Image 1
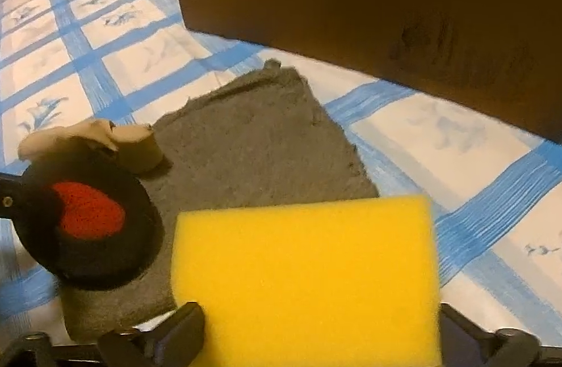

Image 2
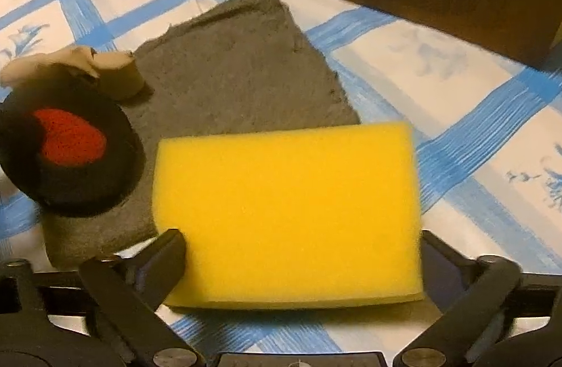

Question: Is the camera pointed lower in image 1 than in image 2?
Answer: no

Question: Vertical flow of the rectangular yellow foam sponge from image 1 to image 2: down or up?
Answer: up

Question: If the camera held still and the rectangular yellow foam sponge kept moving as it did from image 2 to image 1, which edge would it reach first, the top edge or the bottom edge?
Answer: the bottom edge

